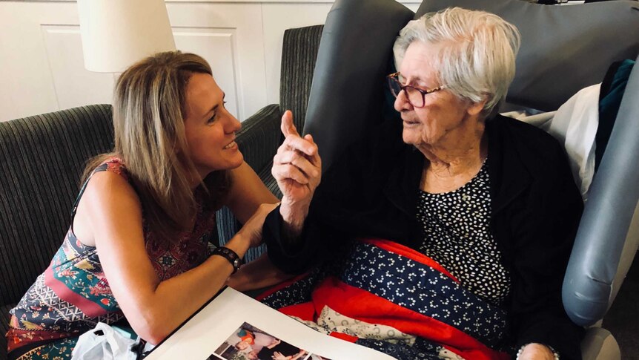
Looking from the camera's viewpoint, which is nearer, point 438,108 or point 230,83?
point 438,108

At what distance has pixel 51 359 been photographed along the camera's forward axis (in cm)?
106

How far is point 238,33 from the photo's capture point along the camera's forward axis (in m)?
2.31

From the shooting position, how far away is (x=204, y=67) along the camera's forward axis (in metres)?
1.04

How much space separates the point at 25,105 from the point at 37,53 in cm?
35

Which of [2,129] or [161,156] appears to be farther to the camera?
[2,129]

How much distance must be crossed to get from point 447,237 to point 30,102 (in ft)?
8.48

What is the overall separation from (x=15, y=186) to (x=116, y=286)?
2.27 feet

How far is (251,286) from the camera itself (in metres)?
1.11

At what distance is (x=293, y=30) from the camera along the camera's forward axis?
215cm

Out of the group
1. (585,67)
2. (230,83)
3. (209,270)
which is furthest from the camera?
(230,83)

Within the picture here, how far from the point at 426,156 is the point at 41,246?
1133 millimetres

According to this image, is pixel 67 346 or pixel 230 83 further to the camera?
pixel 230 83

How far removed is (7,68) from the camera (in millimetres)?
2635

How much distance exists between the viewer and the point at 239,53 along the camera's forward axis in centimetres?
236

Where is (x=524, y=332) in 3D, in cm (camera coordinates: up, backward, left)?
(-31, -97, -41)

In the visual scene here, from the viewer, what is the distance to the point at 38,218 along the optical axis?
4.58ft

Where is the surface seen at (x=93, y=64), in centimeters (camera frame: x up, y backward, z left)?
(46, -191, 90)

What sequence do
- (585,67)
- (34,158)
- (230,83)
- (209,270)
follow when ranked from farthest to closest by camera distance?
(230,83) → (34,158) → (585,67) → (209,270)

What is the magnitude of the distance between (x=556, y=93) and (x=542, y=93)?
31mm

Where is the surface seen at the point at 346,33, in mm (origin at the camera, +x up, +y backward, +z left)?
(350, -1146, -64)

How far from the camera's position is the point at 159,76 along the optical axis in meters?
0.94

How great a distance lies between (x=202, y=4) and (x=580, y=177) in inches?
73.2
